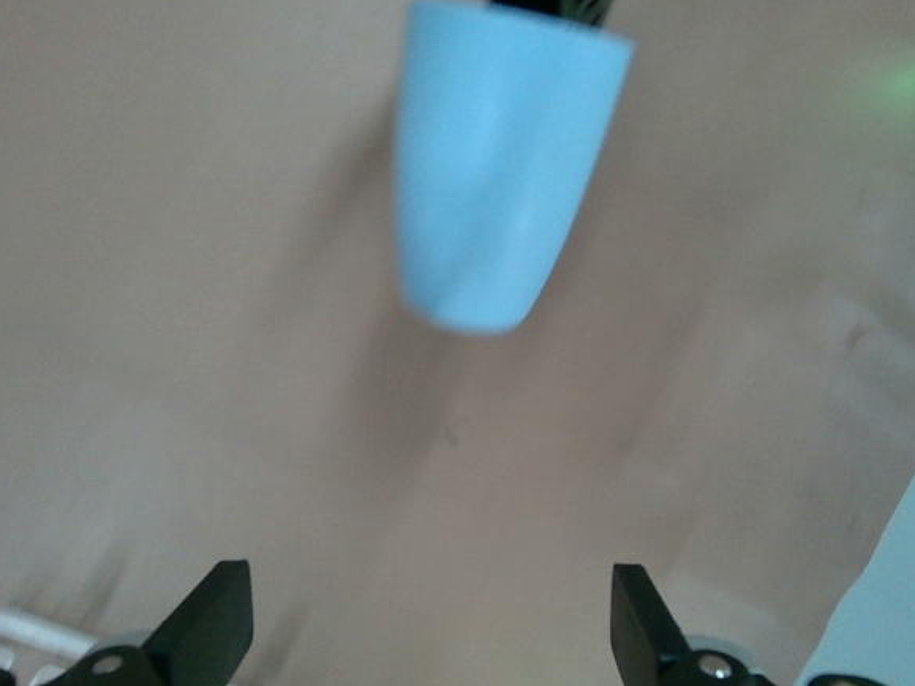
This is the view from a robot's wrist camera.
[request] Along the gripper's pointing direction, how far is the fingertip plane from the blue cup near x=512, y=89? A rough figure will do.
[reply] approx. 37 mm
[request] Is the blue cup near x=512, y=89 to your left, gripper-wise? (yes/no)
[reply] no
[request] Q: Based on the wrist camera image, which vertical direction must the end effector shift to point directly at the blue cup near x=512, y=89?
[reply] up
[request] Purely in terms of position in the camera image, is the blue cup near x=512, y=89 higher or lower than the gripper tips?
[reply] higher
